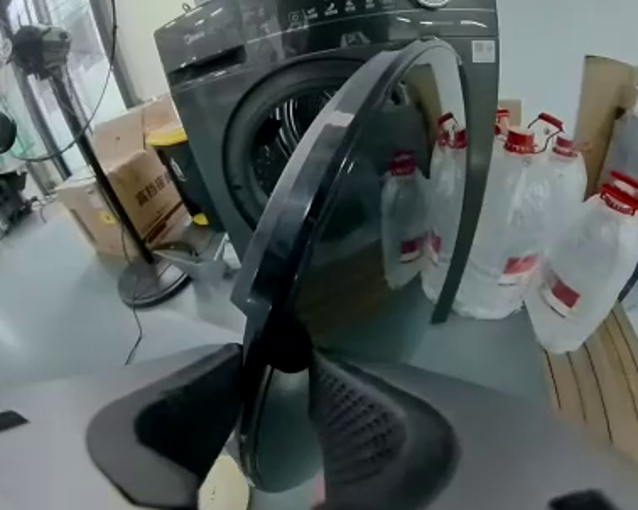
(1) Distance, pixel (x=230, y=252) to pixel (x=113, y=272), in inches? Leave out the unit.
Solution: 31.3
(2) If I'm looking through this camera, how far away is pixel (x=483, y=176), in inches? Leave out the unit.
Solution: 17.3
(3) Depth-wise, pixel (x=223, y=86) or pixel (x=237, y=325): which comes first?
Solution: pixel (x=223, y=86)
